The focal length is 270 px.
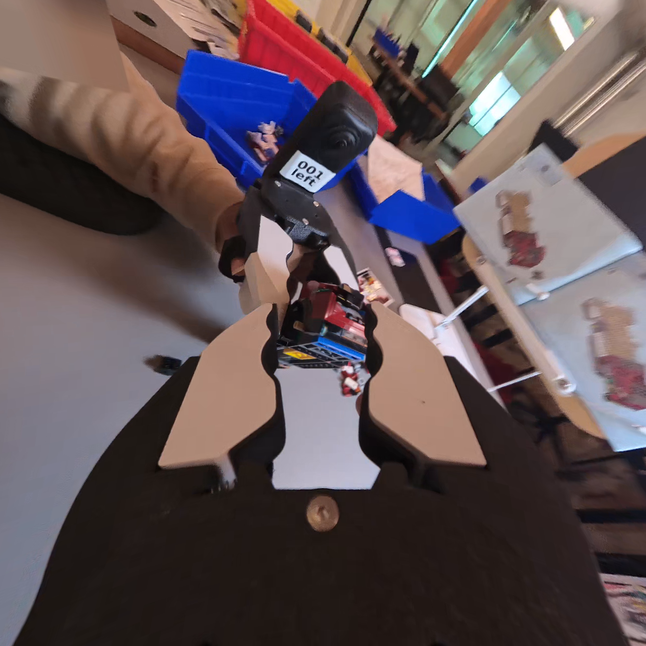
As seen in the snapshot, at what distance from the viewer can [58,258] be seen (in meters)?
0.243

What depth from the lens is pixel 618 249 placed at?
12.35 inches

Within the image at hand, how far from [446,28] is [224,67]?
707.8 centimetres

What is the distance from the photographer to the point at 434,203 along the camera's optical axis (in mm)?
799

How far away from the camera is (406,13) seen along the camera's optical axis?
4.795 meters

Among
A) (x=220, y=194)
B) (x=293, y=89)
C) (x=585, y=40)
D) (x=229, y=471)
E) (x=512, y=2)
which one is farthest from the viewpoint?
(x=512, y=2)

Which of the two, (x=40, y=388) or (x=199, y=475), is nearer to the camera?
(x=199, y=475)

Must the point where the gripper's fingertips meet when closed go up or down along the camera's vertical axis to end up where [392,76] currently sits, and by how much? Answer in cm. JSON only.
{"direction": "up", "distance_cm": 273.2}

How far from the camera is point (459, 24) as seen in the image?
482.6cm

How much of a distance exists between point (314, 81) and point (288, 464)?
2.624ft

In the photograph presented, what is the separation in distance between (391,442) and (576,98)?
610.5 cm

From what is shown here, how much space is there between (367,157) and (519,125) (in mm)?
5048

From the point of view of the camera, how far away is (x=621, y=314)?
30.6 cm

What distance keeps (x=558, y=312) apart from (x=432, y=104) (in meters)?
3.373

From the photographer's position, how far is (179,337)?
0.869 feet

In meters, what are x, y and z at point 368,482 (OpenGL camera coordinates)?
(0.050, -0.174, -0.295)

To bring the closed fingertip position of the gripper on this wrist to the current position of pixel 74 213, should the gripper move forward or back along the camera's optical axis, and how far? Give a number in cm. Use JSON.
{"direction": "forward", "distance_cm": 11.8}

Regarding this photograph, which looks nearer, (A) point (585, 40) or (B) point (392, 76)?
(B) point (392, 76)

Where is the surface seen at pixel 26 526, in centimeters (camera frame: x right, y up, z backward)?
(-17.4, -11.9, -15.9)

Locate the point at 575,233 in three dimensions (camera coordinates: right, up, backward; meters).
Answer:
(0.315, 0.111, -0.338)

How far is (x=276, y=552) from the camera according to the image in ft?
0.147

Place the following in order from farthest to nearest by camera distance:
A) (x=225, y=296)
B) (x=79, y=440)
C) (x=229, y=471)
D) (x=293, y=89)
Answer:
1. (x=293, y=89)
2. (x=225, y=296)
3. (x=79, y=440)
4. (x=229, y=471)

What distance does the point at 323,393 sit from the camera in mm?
324

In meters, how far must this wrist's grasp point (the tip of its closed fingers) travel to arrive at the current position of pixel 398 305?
0.409

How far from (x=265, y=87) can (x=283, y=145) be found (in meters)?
0.420

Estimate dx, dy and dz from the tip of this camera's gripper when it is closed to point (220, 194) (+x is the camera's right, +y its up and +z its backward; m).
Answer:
(-0.096, 0.113, -0.112)

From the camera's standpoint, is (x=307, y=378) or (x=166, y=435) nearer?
(x=166, y=435)
